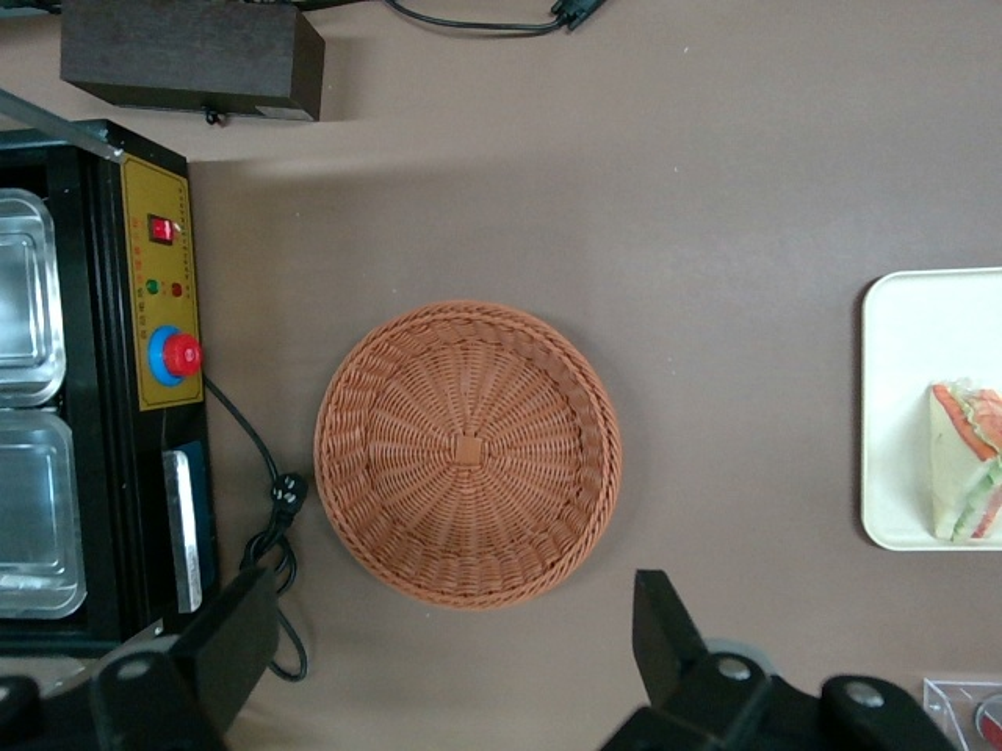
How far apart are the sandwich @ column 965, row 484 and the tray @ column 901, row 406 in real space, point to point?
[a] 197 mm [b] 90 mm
[b]
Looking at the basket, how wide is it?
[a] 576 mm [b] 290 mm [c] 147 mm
[b]
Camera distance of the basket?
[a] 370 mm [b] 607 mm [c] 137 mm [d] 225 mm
[b]
